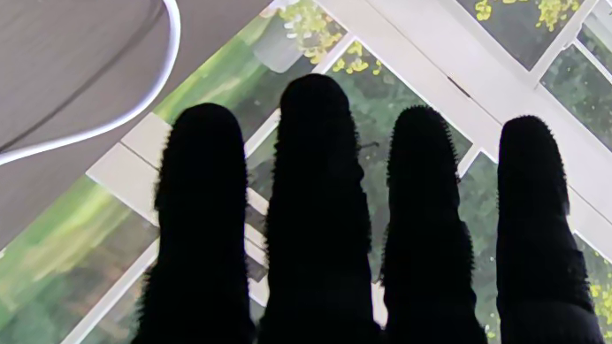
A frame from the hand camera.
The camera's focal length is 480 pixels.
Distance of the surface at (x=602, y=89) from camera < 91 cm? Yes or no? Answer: yes
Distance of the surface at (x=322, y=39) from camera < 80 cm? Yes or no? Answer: yes
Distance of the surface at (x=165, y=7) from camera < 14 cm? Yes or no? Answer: no
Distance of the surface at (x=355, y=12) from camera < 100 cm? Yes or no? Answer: yes
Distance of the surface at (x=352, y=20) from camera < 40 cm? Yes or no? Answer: no
